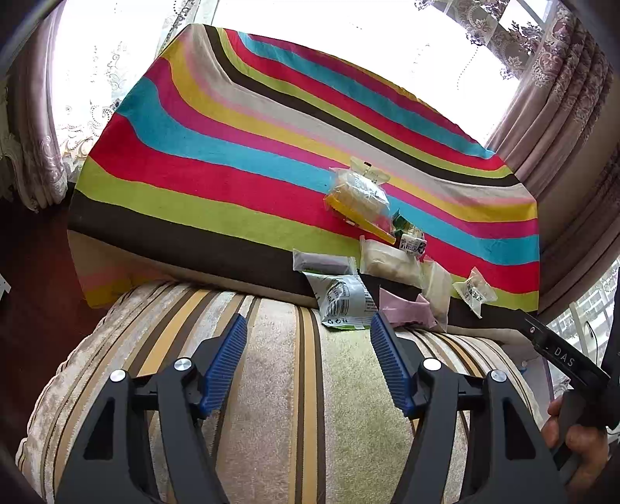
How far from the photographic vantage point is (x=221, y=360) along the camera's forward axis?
82 millimetres

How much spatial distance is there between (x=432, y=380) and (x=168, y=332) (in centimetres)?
14.1

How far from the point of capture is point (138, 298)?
0.508 ft

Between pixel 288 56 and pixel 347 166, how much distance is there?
379mm

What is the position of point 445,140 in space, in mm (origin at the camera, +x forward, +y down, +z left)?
(571, -353, -402)

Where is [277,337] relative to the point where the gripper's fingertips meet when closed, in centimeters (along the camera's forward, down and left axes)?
(1.0, 1.4, 2.0)

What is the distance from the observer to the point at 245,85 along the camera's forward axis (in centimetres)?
37.5

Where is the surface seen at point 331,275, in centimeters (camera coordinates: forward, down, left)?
(21.6, 1.6, -1.9)

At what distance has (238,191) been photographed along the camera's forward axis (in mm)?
255

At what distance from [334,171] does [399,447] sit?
1.014ft

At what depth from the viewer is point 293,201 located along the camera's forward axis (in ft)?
0.906

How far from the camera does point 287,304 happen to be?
0.193m

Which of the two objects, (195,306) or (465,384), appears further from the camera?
(195,306)

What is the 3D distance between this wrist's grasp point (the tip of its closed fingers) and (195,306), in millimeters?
85

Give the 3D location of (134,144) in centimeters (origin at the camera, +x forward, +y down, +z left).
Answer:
(22.1, -14.7, 22.9)

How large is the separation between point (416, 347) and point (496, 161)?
0.770 meters

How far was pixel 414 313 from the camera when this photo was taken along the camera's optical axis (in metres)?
0.198

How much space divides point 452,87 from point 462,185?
34.1cm

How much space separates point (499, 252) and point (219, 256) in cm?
54.8

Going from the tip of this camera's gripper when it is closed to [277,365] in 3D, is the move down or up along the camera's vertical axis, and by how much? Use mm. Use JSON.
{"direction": "down", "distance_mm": 25}

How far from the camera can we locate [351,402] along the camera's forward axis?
0.110 m

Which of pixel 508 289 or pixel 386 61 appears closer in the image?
pixel 508 289

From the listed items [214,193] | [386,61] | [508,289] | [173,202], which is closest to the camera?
[173,202]

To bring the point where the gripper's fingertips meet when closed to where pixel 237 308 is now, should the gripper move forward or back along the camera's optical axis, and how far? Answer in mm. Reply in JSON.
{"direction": "forward", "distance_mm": 32}

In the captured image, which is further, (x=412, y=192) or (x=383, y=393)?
(x=412, y=192)

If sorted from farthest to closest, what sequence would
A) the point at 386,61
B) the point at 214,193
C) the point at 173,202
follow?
the point at 386,61, the point at 214,193, the point at 173,202

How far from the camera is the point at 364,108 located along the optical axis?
0.516 m
